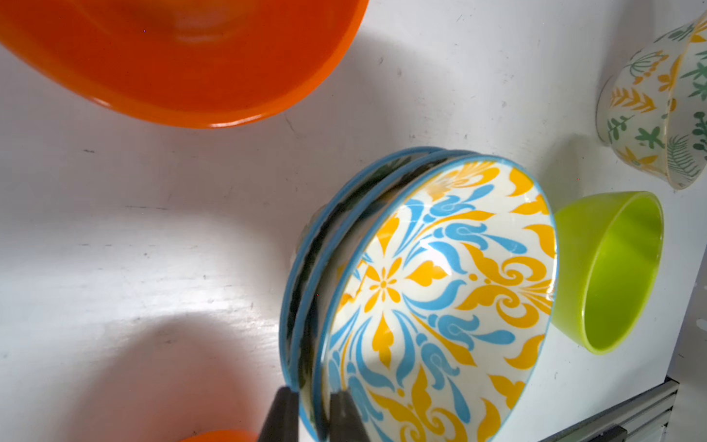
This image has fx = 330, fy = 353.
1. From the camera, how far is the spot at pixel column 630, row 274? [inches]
11 inches
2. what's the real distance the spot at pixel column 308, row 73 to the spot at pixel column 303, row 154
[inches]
3 inches
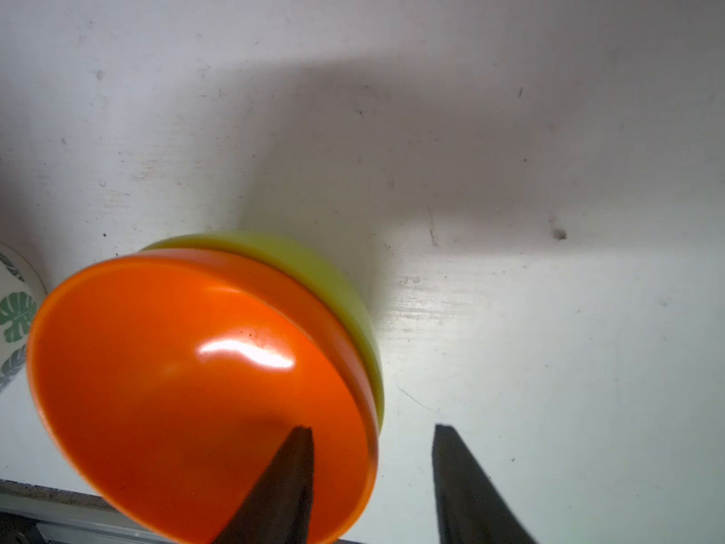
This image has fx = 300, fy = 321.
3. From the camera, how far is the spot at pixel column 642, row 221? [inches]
5 inches
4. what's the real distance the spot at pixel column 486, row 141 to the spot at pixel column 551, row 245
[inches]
2 inches
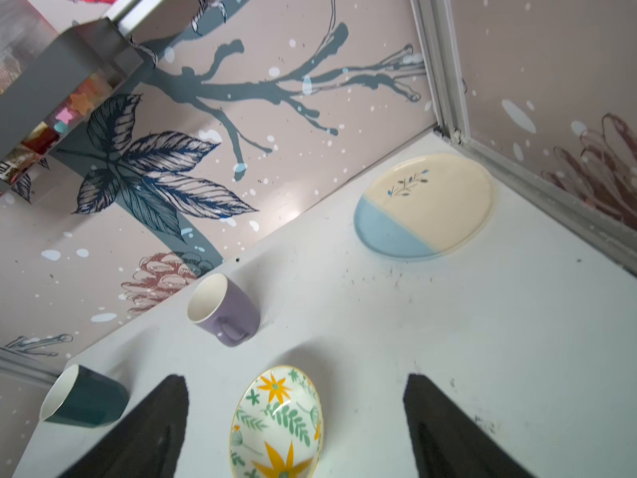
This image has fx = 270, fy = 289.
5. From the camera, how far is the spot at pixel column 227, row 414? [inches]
15 inches
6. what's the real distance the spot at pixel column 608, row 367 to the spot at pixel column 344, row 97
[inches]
20 inches
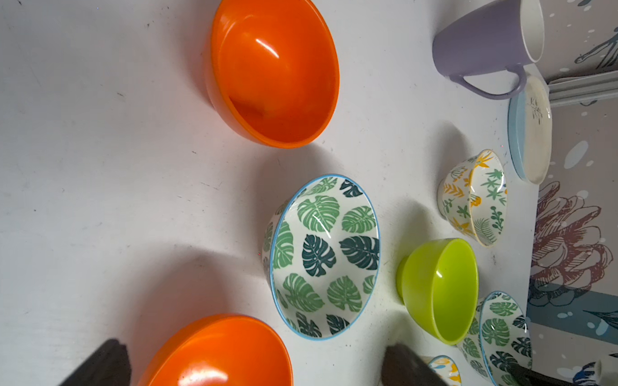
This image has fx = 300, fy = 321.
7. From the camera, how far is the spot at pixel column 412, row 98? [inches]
17 inches
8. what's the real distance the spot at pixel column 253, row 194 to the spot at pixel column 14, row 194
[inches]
6 inches
